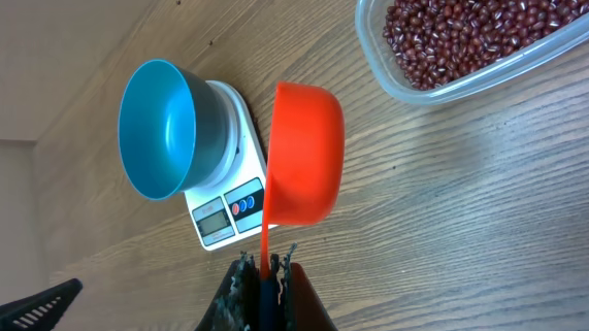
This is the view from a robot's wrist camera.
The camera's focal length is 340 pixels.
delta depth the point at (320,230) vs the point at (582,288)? 4.9 in
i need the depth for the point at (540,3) 8.9 in
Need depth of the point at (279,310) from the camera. 2.9 in
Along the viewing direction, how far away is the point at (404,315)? 12.9 in
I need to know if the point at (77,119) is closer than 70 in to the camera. yep
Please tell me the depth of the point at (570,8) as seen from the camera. 8.6 in
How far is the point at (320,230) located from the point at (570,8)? 10.9 in
